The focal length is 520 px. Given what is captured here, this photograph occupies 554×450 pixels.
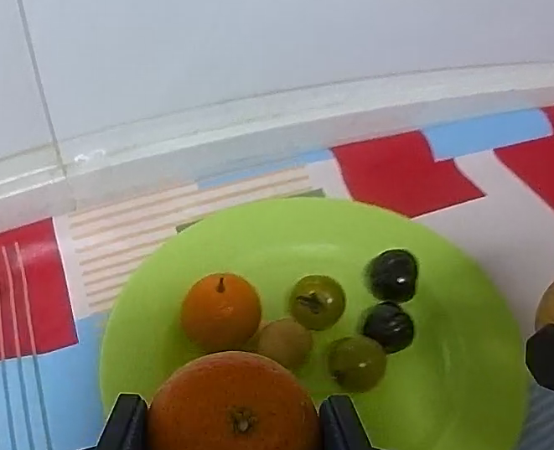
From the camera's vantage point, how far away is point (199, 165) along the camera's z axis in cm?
34.8

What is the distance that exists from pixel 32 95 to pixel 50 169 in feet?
0.18

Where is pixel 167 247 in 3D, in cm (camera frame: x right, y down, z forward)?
(-6.3, 1.3, 29.3)

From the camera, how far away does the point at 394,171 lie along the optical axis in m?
0.38

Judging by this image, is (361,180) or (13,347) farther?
(361,180)

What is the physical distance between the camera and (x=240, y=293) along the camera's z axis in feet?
0.81

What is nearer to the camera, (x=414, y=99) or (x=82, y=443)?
(x=82, y=443)

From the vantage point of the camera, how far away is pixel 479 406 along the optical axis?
0.742 ft

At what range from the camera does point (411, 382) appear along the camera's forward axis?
24.6cm

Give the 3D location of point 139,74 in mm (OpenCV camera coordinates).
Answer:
(-84, -96, 306)

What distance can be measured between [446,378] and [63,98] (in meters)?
0.27

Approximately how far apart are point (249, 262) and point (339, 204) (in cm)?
7.0

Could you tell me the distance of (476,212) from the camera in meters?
0.36

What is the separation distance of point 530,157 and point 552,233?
9.7cm

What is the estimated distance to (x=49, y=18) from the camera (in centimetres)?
25.9

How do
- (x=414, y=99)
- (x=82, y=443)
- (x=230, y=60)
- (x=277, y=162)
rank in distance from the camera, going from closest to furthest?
(x=82, y=443) < (x=230, y=60) < (x=277, y=162) < (x=414, y=99)

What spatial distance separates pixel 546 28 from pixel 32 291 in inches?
19.18

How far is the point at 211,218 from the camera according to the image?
1.020 feet

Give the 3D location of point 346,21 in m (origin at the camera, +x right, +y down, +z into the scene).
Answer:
(0.051, -0.144, 0.342)

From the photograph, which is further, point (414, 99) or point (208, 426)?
point (414, 99)

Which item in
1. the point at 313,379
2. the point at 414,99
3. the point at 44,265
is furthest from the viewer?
the point at 414,99

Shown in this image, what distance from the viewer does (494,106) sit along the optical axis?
431 mm

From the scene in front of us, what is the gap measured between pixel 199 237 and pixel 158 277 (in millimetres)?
37
